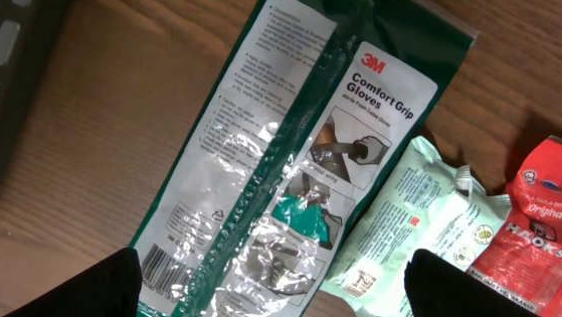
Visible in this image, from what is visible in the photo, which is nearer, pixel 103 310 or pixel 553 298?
pixel 103 310

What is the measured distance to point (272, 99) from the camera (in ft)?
0.71

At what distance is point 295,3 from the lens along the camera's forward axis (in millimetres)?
214

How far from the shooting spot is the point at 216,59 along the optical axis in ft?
0.74

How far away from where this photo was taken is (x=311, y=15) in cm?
21.3

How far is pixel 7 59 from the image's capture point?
0.19 meters

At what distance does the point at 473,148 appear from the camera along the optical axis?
234 millimetres

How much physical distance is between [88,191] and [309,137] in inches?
6.70

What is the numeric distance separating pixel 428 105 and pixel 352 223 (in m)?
0.10

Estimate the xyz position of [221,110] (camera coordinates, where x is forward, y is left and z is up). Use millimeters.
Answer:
(222, 41, 33)

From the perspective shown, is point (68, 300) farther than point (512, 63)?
No

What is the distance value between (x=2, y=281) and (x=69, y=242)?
0.07 meters

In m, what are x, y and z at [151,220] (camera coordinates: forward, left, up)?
(0.236, 0.095, -0.045)

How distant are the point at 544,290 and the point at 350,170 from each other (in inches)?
5.63

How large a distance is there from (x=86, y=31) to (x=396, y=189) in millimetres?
241

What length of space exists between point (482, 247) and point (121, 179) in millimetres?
255

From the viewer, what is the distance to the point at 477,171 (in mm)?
236

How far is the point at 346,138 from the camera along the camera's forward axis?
0.22 metres

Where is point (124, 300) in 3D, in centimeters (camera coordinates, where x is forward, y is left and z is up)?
(8.5, 4.1, -3.7)

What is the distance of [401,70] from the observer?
21.6 cm

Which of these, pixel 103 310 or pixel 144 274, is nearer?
pixel 103 310
